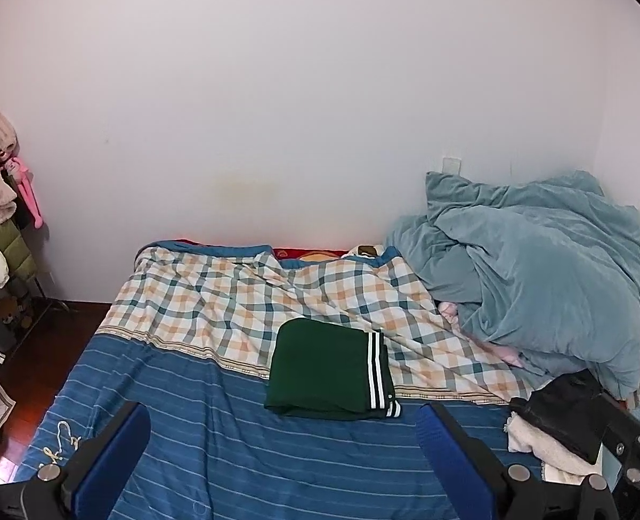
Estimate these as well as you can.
Give me the depth of point column 104, row 171. Use inches. Answer: 39.9 inches.
Does point column 223, row 154 fall at a range of less than 27 inches from the camera? (yes/no) Answer: No.
I want to know how far point column 451, row 283 is from the camera. Use inches. Answer: 32.6 inches.
